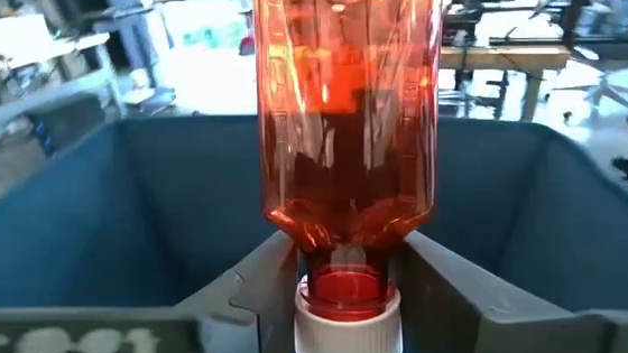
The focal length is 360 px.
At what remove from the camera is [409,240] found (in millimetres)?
92

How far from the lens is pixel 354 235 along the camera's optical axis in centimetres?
8.4

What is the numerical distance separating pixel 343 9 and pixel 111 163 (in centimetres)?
31.0

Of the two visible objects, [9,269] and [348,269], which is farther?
[9,269]

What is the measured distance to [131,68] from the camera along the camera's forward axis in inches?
159.59

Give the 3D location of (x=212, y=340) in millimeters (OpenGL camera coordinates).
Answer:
(-11, -18, -39)

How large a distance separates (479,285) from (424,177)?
0.029 m

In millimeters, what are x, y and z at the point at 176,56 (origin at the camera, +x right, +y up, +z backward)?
(-1676, 1462, -4423)

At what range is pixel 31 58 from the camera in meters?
2.739

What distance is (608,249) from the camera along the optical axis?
0.735ft

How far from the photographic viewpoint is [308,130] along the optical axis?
8.3 centimetres

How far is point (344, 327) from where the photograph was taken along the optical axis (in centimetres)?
8.4

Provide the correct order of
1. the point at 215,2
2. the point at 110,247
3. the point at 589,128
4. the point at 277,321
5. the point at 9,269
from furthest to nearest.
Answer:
1. the point at 215,2
2. the point at 589,128
3. the point at 110,247
4. the point at 9,269
5. the point at 277,321

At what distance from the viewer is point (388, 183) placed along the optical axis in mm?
84

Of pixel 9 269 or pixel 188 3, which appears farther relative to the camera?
pixel 188 3

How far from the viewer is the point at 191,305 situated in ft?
0.200

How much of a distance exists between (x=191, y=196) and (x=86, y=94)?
3.229 meters

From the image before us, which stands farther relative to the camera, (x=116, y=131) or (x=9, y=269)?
(x=116, y=131)

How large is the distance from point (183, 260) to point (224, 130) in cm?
17.1

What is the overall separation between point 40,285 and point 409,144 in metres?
0.278

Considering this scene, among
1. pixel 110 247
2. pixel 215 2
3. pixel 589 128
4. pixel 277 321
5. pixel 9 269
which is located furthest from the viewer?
pixel 215 2

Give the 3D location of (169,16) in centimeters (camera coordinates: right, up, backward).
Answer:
(-165.2, 183.6, -414.7)

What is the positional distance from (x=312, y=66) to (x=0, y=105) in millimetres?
3424
